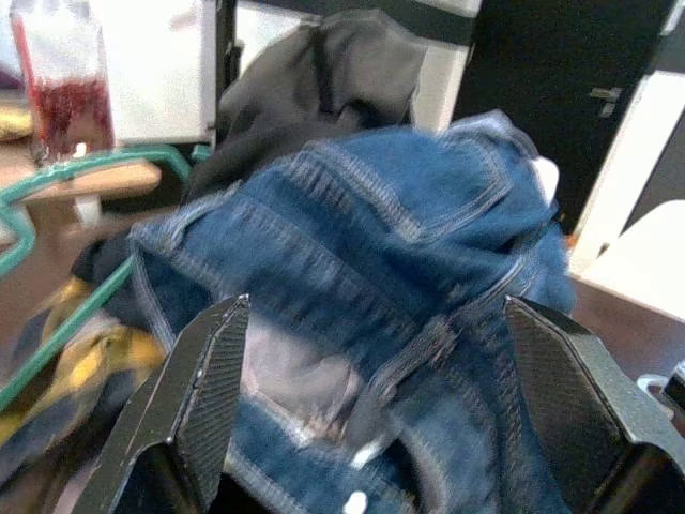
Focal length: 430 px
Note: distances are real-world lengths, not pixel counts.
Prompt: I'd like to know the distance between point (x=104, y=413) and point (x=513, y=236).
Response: 189 mm.

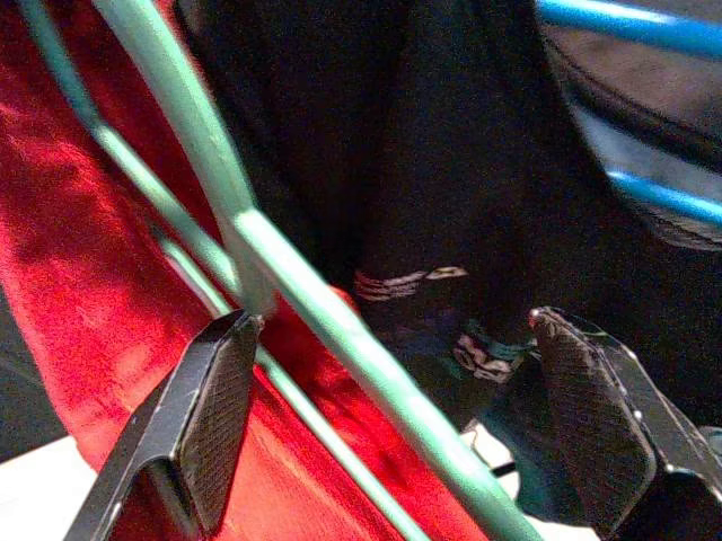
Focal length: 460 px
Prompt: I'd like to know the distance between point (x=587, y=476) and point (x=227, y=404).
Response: 66 mm.

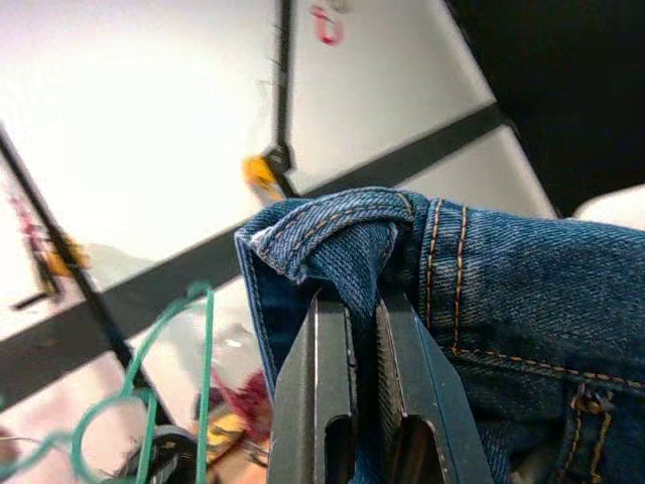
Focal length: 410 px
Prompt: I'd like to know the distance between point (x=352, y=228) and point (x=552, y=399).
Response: 66 mm.

